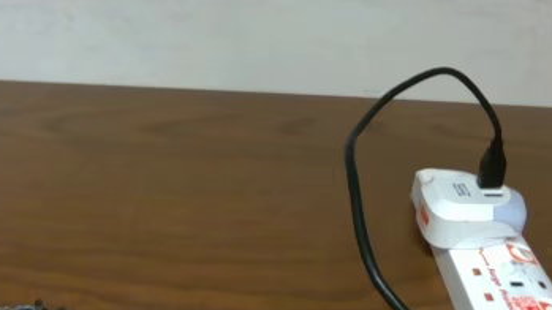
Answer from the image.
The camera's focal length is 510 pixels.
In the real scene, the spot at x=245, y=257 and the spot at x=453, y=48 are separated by 38.4 cm, point to point.
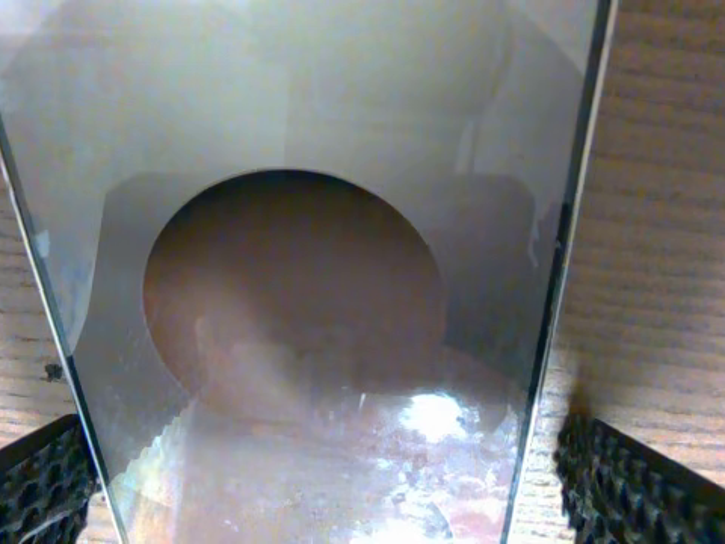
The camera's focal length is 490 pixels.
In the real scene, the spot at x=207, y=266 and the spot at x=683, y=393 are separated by 9.0 cm, point to point.
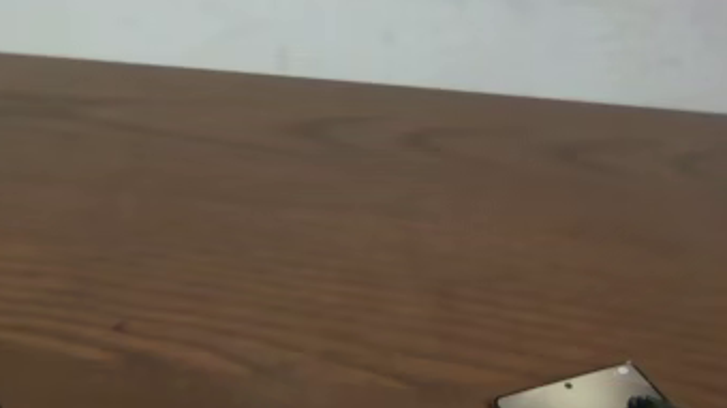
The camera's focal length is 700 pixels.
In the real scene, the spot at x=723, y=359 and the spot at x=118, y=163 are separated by 37.7 cm, point to point.
